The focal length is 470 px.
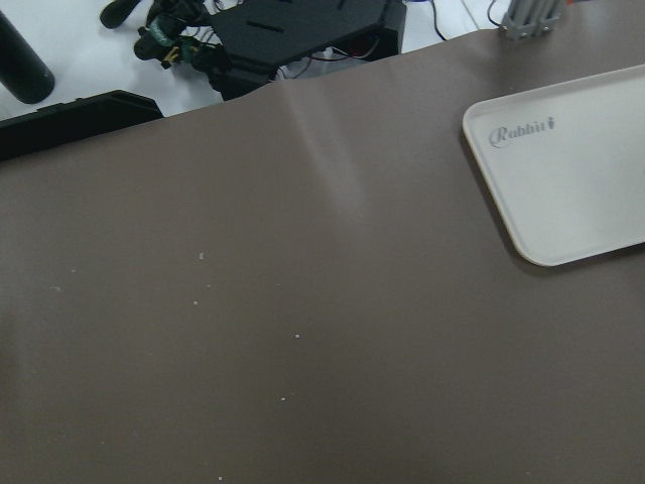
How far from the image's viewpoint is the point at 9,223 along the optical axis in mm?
560

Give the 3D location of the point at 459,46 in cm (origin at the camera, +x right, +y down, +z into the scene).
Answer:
(18.3, -26.6, 63.0)

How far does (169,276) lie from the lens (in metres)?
0.528

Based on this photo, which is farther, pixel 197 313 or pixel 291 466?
pixel 197 313

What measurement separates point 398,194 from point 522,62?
0.259m

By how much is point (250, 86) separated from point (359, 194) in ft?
0.702

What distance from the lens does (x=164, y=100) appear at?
2.449 ft

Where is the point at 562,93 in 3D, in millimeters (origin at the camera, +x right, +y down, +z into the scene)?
(305, -193, 595)

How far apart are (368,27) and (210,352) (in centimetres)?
46.3

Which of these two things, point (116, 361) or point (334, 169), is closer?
point (116, 361)

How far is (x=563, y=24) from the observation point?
639mm

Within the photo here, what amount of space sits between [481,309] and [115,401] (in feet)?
1.291

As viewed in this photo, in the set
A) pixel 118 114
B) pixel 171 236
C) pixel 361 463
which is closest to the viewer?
pixel 361 463

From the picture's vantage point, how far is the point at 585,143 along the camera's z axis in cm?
56.9

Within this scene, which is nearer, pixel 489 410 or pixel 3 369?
pixel 489 410

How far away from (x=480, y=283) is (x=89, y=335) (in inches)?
16.84

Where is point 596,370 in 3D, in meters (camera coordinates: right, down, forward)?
(0.277, 0.127, 0.474)

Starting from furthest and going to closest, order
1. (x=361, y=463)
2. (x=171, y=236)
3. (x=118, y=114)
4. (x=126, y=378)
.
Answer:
(x=118, y=114)
(x=171, y=236)
(x=126, y=378)
(x=361, y=463)

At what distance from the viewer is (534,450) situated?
449 mm

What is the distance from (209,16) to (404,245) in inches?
16.46

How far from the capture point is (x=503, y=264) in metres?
0.518

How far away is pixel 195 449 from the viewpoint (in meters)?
0.461

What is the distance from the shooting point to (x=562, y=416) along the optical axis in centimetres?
45.9
